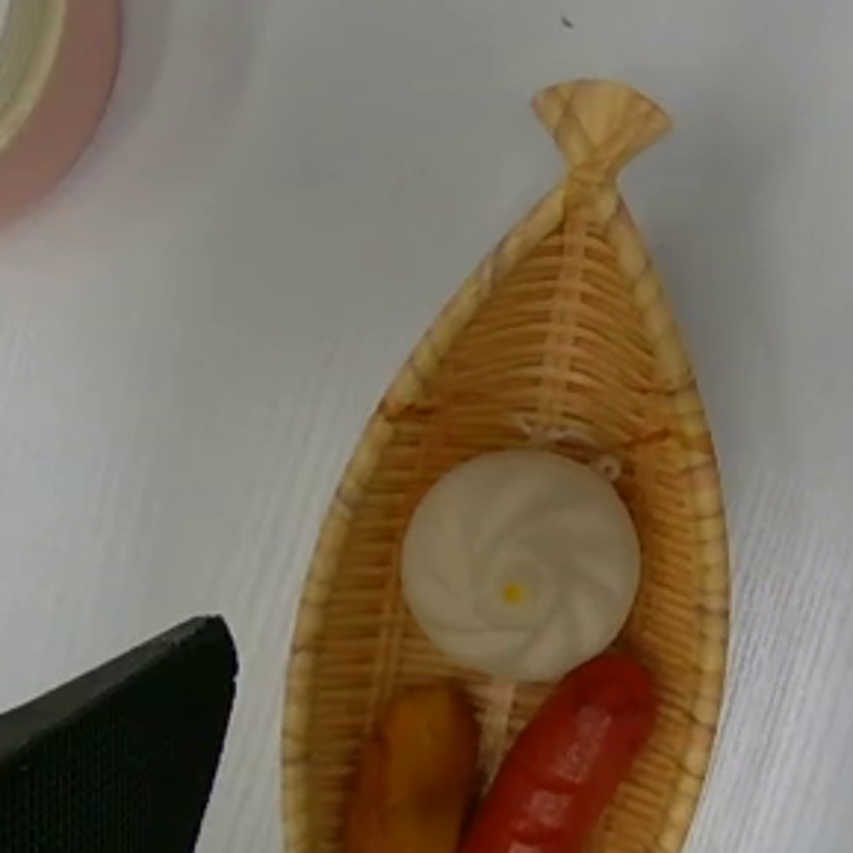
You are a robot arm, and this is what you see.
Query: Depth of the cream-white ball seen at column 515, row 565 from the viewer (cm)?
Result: about 27.5 cm
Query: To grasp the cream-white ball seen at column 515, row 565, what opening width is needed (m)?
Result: about 0.059 m
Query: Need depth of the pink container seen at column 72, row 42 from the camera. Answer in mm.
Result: about 278 mm
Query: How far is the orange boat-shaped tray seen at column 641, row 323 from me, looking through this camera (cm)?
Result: about 28.1 cm
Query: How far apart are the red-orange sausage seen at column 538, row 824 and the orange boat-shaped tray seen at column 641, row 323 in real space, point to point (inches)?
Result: about 5.0 in
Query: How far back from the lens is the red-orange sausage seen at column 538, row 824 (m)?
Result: about 0.287 m
